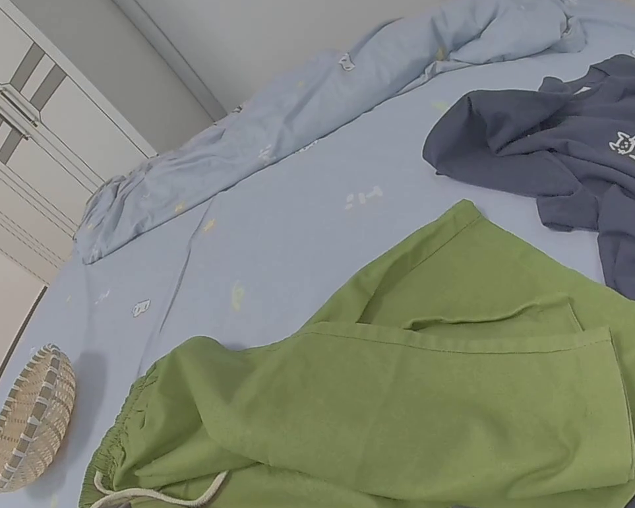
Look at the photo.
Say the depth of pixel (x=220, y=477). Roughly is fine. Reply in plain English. The z-distance from the camera to pixel (x=220, y=477) is 231 millimetres.
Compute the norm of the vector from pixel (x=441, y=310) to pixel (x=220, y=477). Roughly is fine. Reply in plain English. The direct distance between pixel (x=441, y=310) and pixel (x=220, y=477) works out to 230 millimetres.
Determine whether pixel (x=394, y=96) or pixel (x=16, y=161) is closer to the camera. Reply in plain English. For pixel (x=394, y=96) versus pixel (x=16, y=161), closer to the camera is pixel (x=394, y=96).
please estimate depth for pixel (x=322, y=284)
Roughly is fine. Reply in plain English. From the viewpoint of this photo, pixel (x=322, y=284) is 363 millimetres away.
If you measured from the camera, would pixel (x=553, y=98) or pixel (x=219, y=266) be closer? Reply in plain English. Looking at pixel (x=553, y=98) and pixel (x=219, y=266), what sits nearer the lens is pixel (x=553, y=98).
